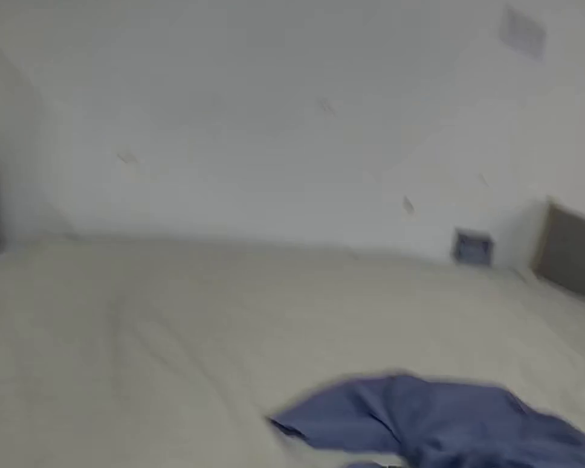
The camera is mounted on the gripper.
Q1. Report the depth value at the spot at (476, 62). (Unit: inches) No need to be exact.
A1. 42 in

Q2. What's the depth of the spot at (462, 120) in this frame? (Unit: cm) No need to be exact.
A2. 114 cm

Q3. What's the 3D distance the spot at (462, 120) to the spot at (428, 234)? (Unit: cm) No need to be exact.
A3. 46 cm

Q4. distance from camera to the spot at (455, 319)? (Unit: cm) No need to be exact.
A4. 71 cm

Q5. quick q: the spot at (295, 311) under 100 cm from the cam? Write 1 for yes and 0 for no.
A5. 1

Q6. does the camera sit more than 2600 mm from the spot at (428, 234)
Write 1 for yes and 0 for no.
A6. 0

